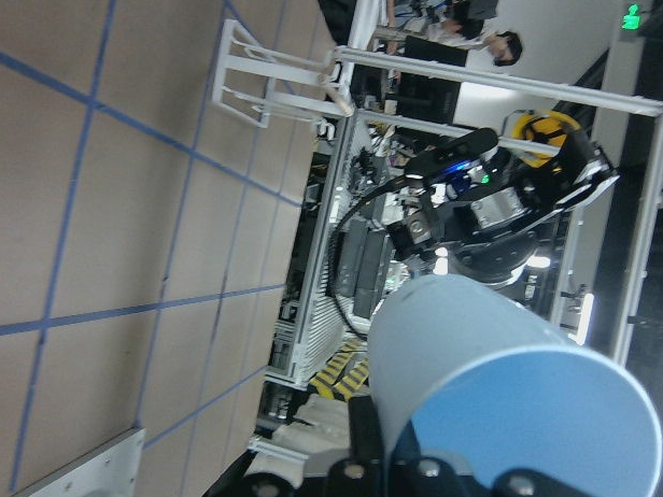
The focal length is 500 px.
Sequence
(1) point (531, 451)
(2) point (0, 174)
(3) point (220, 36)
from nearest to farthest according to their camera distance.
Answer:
(1) point (531, 451), (2) point (0, 174), (3) point (220, 36)

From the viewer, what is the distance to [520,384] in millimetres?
195

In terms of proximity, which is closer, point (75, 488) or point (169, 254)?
point (75, 488)

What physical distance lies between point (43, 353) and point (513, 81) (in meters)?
1.093

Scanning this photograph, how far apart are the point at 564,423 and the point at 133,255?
660 mm

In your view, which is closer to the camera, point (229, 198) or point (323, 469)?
point (323, 469)

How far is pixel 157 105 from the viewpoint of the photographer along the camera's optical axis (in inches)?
27.02

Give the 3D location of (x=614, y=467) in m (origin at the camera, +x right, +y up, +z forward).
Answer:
(0.085, -0.066, 0.149)

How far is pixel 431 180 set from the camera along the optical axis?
1.518 ft

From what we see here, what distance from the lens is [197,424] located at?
3.480 feet

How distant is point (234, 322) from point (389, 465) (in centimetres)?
104.2

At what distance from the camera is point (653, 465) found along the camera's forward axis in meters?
0.137

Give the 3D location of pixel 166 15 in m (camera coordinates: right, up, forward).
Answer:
(-0.216, 0.305, 0.654)

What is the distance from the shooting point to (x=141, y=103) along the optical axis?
25.52 inches

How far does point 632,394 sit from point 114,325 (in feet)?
2.266

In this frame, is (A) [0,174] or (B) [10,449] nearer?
(A) [0,174]

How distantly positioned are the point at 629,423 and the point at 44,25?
1.788ft

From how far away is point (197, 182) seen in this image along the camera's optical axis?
853 mm

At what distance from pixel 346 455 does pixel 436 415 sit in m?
0.090

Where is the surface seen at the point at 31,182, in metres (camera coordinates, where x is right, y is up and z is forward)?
(-0.297, 0.066, 0.498)

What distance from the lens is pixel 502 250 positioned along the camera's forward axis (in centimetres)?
42.0

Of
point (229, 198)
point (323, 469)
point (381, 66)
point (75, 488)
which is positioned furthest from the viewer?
point (381, 66)

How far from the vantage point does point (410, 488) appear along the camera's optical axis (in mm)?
107
